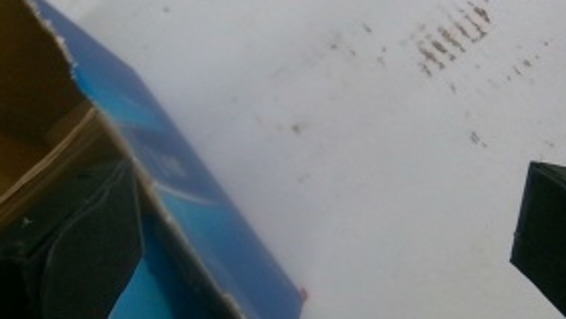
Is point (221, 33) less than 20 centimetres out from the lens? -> No
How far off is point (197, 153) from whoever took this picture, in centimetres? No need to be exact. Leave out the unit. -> 37
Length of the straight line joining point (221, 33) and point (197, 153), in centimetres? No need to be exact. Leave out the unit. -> 11
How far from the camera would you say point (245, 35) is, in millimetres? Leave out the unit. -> 372
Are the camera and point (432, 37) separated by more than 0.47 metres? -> No
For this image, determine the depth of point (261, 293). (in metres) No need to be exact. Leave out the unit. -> 0.24
